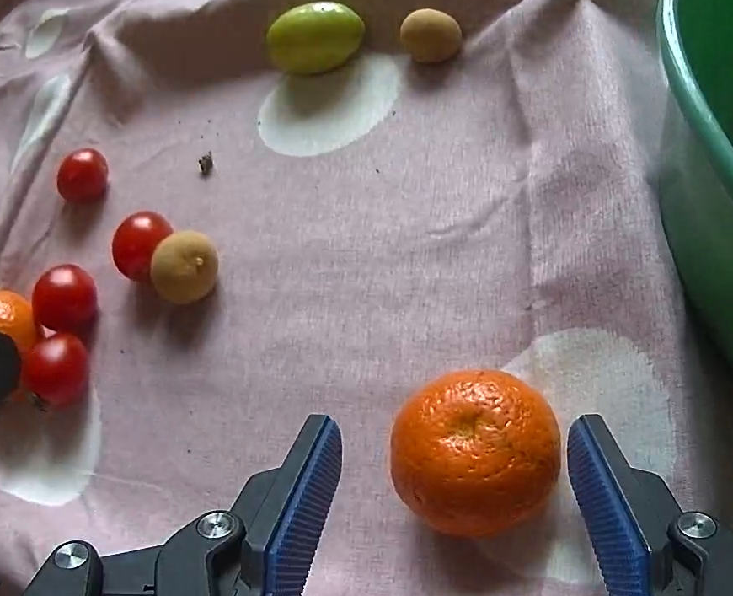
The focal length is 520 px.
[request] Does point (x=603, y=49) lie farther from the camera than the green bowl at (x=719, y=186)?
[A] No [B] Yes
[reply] [B]
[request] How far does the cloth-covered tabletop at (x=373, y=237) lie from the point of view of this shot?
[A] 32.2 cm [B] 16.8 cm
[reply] [B]
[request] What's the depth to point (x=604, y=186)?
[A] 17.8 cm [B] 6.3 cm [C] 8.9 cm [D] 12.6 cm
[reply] [D]
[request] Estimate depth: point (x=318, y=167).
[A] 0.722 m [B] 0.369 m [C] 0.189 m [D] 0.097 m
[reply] [C]
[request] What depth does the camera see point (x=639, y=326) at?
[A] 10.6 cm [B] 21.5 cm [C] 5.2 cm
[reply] [A]
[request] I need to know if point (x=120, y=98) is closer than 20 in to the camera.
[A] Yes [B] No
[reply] [A]
